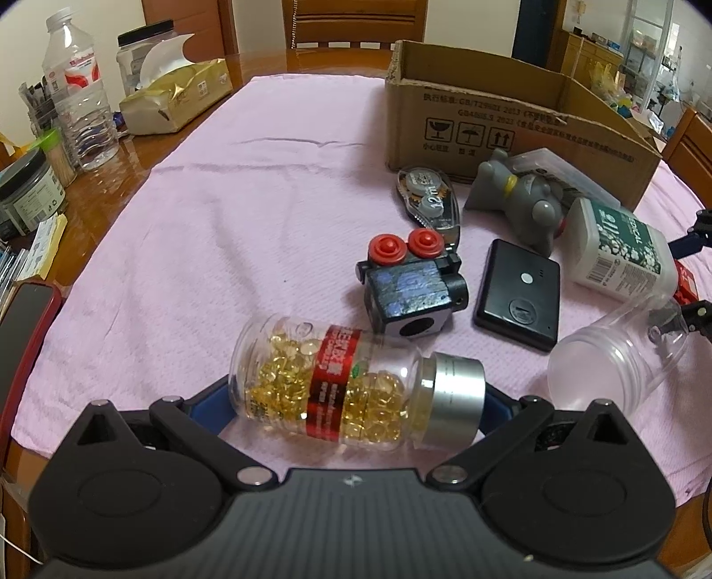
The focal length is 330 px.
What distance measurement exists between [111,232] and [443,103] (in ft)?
0.898

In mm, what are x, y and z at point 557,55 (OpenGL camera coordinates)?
(2243, 2662, -2324)

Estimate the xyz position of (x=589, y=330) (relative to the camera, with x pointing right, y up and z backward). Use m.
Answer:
(0.106, -0.014, -0.120)

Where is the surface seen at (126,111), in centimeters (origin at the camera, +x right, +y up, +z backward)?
(-28.5, 23.8, -29.5)

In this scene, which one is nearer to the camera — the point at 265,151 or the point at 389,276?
the point at 389,276

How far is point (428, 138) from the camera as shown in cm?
22.0

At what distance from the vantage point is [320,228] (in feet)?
0.690

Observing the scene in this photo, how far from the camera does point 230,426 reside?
0.136 metres

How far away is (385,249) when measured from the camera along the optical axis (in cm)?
16.2

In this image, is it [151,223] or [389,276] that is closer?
[389,276]

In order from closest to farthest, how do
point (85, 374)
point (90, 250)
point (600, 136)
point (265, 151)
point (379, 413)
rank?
point (379, 413) < point (85, 374) < point (600, 136) < point (90, 250) < point (265, 151)

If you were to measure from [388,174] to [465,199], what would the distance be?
0.063 m

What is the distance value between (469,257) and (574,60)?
12.868ft

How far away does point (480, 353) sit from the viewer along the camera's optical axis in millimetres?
159

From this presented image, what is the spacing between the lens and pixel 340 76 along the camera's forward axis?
15.69 inches

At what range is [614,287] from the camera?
0.540 feet

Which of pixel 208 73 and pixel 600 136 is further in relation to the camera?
pixel 208 73

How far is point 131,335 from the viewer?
0.530ft

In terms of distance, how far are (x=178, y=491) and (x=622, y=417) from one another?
4.55 inches

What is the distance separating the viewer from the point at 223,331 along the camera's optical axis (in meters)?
0.165

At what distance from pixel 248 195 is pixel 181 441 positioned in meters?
0.201

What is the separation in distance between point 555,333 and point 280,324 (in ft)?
0.466

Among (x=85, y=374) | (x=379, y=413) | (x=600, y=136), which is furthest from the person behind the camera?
(x=600, y=136)
